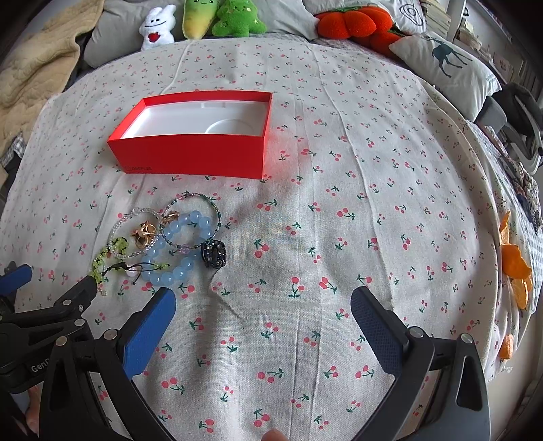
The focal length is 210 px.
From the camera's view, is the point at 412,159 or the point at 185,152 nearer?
the point at 185,152

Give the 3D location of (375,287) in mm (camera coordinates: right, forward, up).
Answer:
(97, 162, -51)

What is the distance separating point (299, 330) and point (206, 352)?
0.234 feet

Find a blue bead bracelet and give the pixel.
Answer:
[175, 268]

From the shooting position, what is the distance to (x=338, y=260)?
0.177 meters

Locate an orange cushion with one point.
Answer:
(356, 20)

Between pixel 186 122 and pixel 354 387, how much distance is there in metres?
0.313

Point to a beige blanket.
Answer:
(31,71)

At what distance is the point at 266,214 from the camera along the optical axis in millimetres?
191

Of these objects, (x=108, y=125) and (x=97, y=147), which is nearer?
(x=97, y=147)

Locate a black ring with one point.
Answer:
(214, 253)

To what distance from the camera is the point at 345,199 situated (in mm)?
206

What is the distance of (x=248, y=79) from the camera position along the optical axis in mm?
308

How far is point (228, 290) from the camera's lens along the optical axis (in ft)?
0.518

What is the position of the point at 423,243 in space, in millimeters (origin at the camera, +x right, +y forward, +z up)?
(179, 188, -16)

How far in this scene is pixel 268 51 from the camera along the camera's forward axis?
0.331 m

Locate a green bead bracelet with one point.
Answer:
(100, 257)

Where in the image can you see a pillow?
(445, 64)

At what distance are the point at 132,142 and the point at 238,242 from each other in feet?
0.507

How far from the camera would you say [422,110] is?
31.3cm

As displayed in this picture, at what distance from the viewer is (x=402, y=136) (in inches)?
10.54

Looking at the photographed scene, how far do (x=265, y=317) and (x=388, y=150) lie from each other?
27.2 cm

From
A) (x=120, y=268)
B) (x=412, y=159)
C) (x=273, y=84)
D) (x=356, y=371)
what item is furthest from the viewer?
(x=273, y=84)
